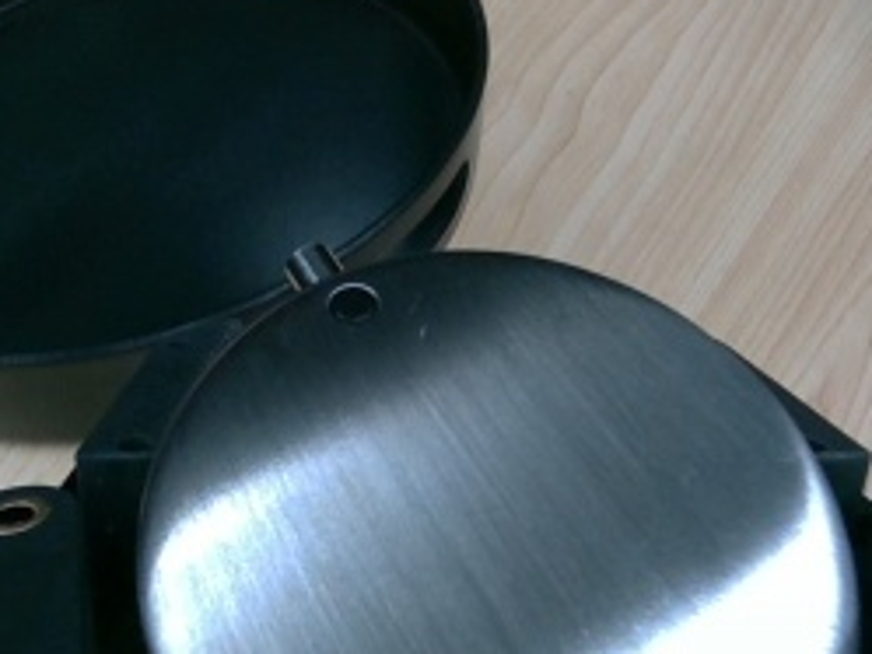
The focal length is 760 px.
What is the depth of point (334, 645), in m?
0.063
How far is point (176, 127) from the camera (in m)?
0.284
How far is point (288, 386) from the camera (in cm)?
7.9
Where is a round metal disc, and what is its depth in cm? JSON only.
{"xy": [499, 561], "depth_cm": 6.7}
